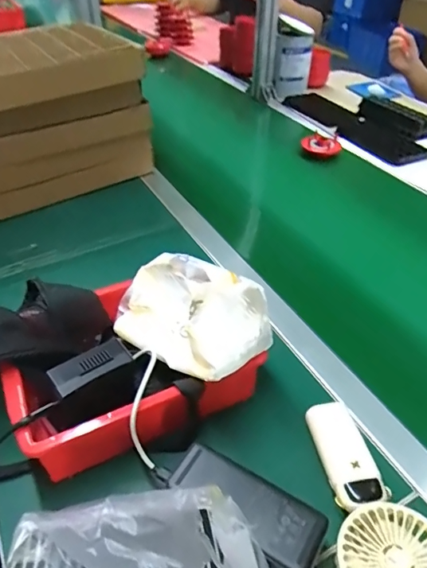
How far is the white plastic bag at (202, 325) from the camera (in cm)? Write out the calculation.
Endpoints: (127, 289), (270, 348)
Real size ≈ 15.5 cm
Size in pixels = √((270 − 127)² + (348 − 289)²) = 155 px
Focal length ≈ 450 px
Depth = focal length × real size / size in pixels = 450 × 15.5 / 155 = 45.0 cm
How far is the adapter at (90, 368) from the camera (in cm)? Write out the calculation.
Endpoints: (54, 385), (126, 347)
Real size ≈ 7.3 cm
Size in pixels = √((126 − 54)² + (385 − 347)²) = 81 px
Depth = focal length × real size / size in pixels = 450 × 7.3 / 81 = 40.6 cm
